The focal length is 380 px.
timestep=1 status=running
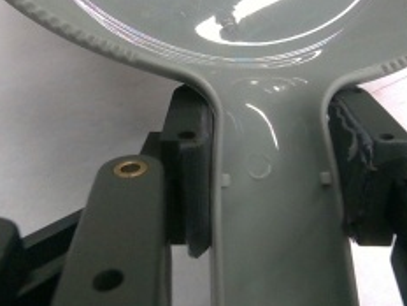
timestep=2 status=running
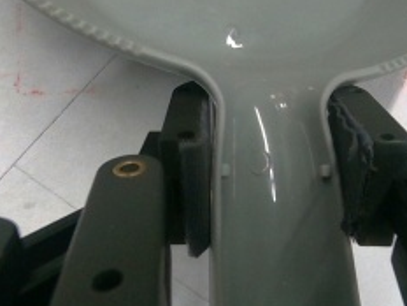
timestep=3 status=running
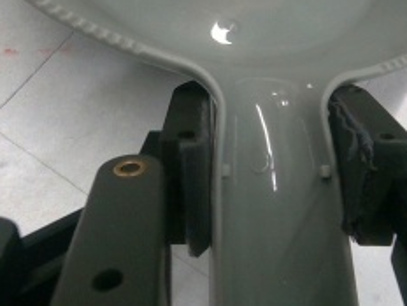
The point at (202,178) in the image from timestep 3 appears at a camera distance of eight centimetres.
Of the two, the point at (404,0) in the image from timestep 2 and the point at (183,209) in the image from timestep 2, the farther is the point at (404,0) in the image from timestep 2.
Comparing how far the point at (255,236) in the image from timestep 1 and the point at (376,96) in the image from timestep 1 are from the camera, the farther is the point at (376,96) in the image from timestep 1.
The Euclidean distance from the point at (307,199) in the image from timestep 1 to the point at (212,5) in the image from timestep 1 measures seven centimetres.
